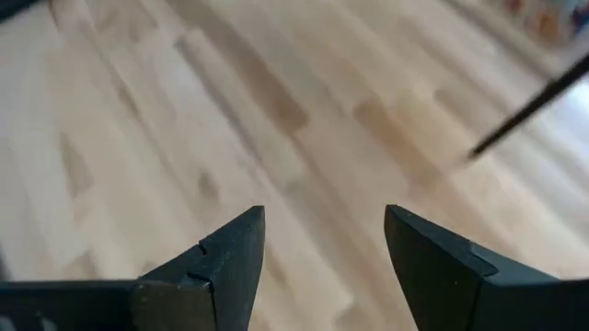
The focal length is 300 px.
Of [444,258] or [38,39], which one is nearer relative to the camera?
[444,258]

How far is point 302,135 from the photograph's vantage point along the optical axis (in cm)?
37.1

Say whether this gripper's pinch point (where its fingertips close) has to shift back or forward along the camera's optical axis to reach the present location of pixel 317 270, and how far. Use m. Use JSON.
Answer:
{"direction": "forward", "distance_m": 0.212}

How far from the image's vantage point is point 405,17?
0.411m

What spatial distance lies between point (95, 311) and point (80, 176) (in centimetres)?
43.4

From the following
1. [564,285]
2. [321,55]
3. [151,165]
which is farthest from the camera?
[321,55]

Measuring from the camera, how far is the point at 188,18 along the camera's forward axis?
1.470 ft

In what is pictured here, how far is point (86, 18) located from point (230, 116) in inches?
12.20

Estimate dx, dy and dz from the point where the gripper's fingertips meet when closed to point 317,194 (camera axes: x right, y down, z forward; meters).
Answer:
(0.010, 0.015, 0.237)

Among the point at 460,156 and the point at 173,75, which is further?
the point at 173,75

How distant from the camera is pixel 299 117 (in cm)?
38.0

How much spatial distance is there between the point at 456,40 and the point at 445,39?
14mm

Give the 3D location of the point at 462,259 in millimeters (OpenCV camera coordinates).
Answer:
(36, 21, 65)

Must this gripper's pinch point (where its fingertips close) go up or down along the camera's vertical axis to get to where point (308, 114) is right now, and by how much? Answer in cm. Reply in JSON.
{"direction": "up", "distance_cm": 8.3}

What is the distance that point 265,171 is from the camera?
1.186 ft

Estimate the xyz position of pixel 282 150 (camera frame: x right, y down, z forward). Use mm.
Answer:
(-22, -18, 368)

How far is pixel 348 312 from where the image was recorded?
30.5 cm

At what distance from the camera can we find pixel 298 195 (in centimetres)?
34.8

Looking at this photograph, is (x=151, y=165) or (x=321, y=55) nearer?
(x=151, y=165)

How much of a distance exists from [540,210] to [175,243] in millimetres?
406

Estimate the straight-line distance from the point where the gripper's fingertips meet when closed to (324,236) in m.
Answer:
0.231

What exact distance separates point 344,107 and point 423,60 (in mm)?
123

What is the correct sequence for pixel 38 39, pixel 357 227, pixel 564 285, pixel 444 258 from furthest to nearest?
pixel 38 39 → pixel 357 227 → pixel 444 258 → pixel 564 285

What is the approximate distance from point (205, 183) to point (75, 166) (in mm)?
182

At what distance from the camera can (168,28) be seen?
446 millimetres

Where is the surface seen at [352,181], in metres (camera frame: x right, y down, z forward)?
(0.061, 0.019, 0.347)

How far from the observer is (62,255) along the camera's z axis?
35.3 cm
